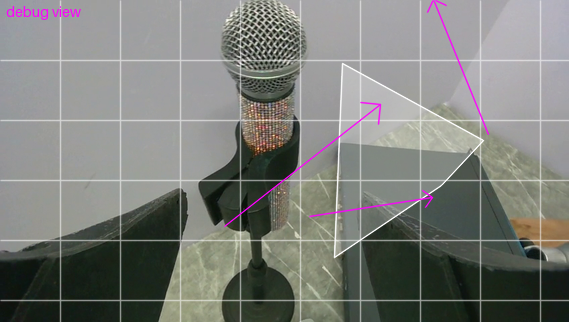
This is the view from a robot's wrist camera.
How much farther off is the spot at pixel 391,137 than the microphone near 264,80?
~55.6 centimeters.
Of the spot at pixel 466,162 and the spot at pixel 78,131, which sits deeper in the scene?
The spot at pixel 466,162.
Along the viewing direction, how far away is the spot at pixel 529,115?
~69.8 centimeters.
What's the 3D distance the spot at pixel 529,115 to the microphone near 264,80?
~81.3 centimeters.
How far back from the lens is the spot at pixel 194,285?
~45.8 centimeters.
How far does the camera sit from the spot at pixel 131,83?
~28.2 centimeters.
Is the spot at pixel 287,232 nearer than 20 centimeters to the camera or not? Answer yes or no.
No.
